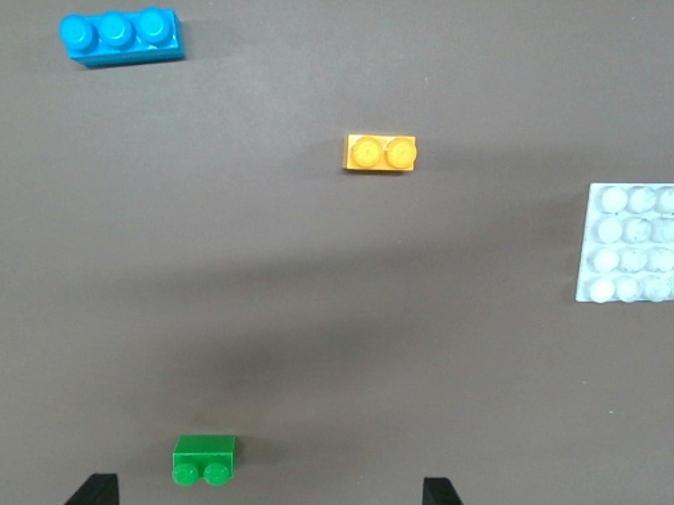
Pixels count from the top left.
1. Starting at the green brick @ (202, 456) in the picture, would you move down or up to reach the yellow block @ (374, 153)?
Up.
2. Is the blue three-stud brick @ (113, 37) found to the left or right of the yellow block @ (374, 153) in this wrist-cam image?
Left.
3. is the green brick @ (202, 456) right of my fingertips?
No.
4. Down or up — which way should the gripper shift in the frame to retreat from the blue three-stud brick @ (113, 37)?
Down.
